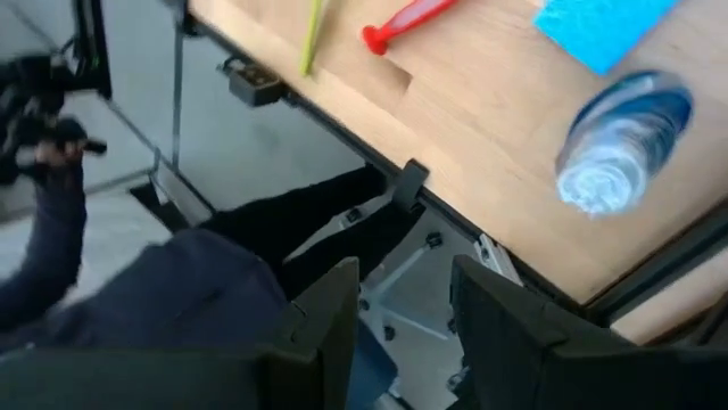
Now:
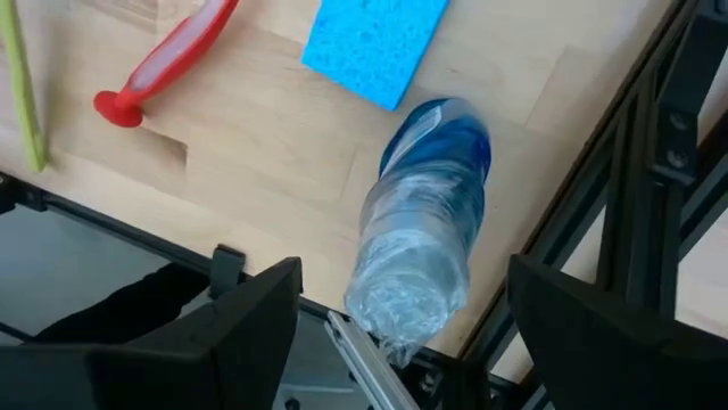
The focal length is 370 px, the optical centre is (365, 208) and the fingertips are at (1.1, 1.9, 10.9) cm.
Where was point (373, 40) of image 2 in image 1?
[606, 12]
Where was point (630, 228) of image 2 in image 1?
out of view
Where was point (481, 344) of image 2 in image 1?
[611, 298]
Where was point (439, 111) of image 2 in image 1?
[650, 80]
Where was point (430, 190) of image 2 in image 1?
[634, 131]
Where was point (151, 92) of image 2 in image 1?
[403, 31]
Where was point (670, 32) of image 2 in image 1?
out of view
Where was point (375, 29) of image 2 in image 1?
[612, 1]
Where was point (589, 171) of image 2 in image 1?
out of view
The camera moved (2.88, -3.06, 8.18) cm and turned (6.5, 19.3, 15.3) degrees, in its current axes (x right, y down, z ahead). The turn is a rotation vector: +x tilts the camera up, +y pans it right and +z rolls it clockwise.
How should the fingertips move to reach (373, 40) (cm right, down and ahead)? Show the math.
In image 1: (606, 12)
Lens distortion: small, but the parallax is too slight for a reliable depth
Depth ~ 20.0 cm
Right of the camera = (x - centre x) * depth / focal length = (373 - 365) * 20.0 / 370 = 0.4 cm
Down from the camera = (y - centre y) * depth / focal length = (40 - 208) * 20.0 / 370 = -9.1 cm
Offset = (right, down, depth) - fingertips = (0.4, -9.1, 20.0) - (1.1, 1.9, 10.9) = (-0.7, -11.0, 9.1) cm
If I closed now, would that point be between the fingertips? no
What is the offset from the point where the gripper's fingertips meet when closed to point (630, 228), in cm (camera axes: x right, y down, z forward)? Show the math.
In image 1: out of view, so can't triangulate
Depth ~ 15.2 cm
Right of the camera = (x - centre x) * depth / focal length = (630 - 365) * 15.2 / 370 = 10.9 cm
Down from the camera = (y - centre y) * depth / focal length = (228 - 208) * 15.2 / 370 = 0.8 cm
Offset = (right, down, depth) - fingertips = (10.9, 0.8, 15.2) - (1.1, 1.9, 10.9) = (9.8, -1.1, 4.3) cm
If I closed now, would that point be between the fingertips? no
